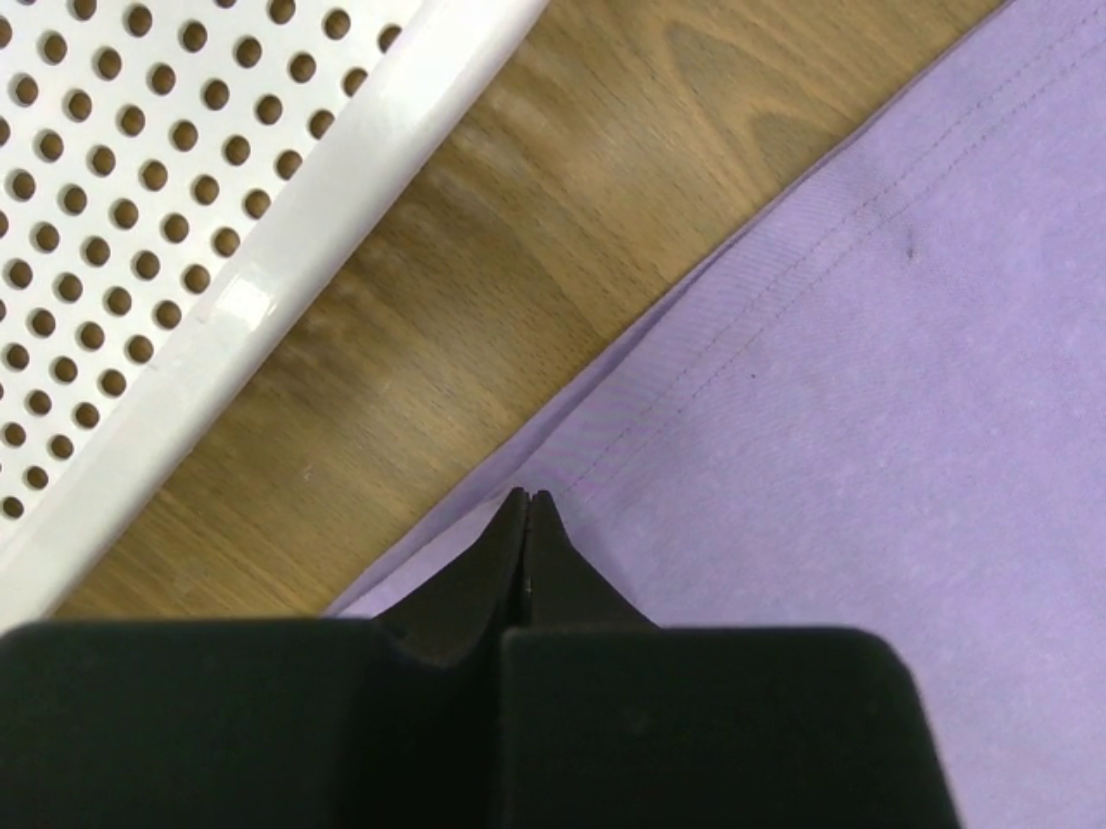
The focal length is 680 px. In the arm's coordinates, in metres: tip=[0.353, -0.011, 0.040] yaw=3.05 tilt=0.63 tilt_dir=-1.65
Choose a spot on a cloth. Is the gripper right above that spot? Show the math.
Cloth: pixel (847, 430)
Going straight down, the gripper lands at: (533, 475)
Offset right in the picture: about 0.079 m
Offset up in the picture: about 0.011 m
Picture right, in the arm's axes = (cos(yaw), sin(yaw)) = (cos(3.05), sin(3.05)) = (-0.996, 0.091)
Picture up, in the arm's axes = (-sin(yaw), cos(yaw)) = (-0.091, -0.996)
Move = offset right * picture right + offset up * picture up = 0.079 * (-0.996, 0.091) + 0.011 * (-0.091, -0.996) = (-0.080, -0.004) m
New position = tip + move = (0.353, -0.011) + (-0.080, -0.004) = (0.273, -0.015) m
Distance to move = sqrt((-0.080)^2 + (-0.004)^2) = 0.080 m
Lined up (within 0.02 m)? 0.080 >= 0.02, so no
